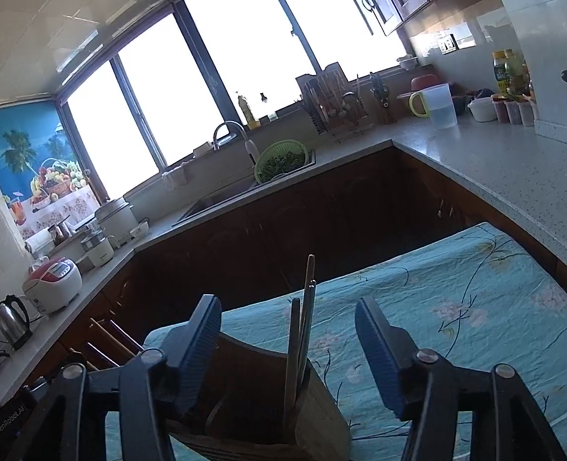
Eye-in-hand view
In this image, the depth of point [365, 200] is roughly forty-eight inches.
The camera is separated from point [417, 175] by thirty-six inches.
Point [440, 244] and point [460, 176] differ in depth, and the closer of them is point [440, 244].
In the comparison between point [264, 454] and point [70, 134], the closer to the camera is point [264, 454].
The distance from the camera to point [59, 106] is sixty-six inches.
